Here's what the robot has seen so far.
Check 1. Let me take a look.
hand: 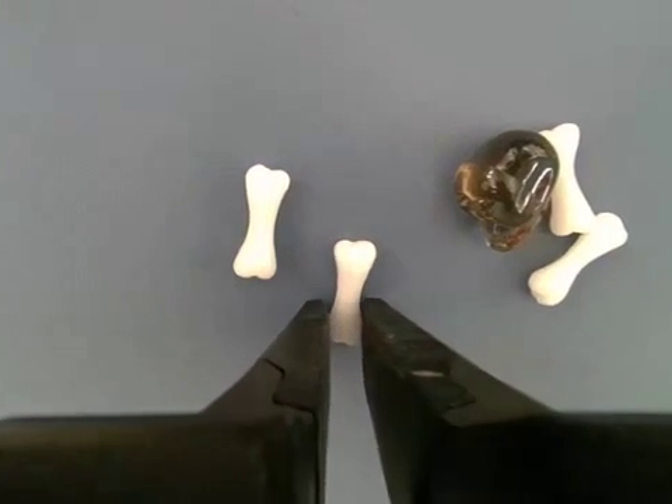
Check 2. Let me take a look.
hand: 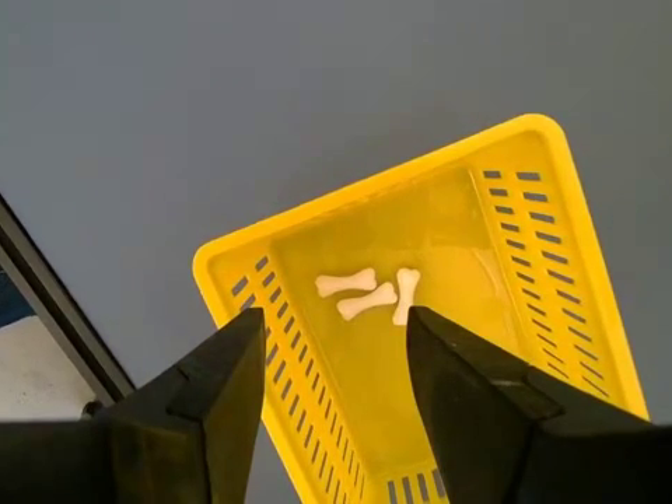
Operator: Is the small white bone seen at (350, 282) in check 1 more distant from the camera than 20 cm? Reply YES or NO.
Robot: NO
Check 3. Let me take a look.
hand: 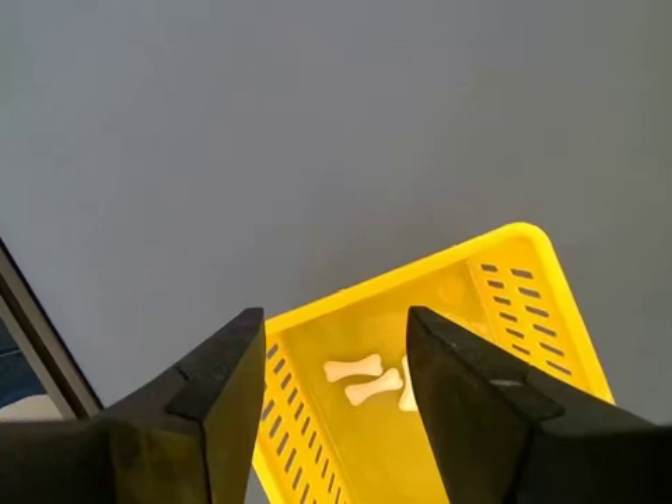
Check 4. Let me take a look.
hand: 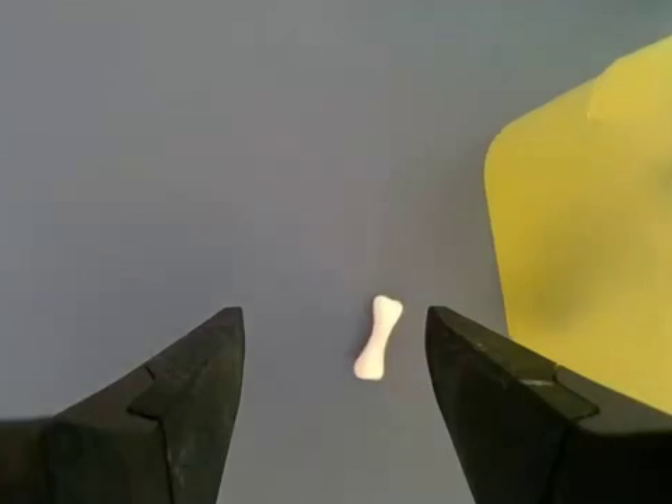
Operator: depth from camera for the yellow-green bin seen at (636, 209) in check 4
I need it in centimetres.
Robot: 10.1 cm
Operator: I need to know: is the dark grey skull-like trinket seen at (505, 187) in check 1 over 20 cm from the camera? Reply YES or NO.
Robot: NO
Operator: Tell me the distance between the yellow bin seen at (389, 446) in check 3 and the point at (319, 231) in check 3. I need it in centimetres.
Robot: 10.3 cm
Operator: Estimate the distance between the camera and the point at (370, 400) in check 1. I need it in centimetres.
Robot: 9.7 cm
